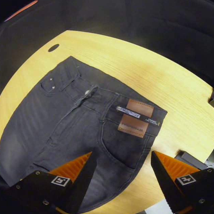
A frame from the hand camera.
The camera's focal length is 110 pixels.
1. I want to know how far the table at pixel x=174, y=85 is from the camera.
7.6 inches.
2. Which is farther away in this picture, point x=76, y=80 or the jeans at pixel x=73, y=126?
Point x=76, y=80.
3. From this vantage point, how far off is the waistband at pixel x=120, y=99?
7.7 inches.
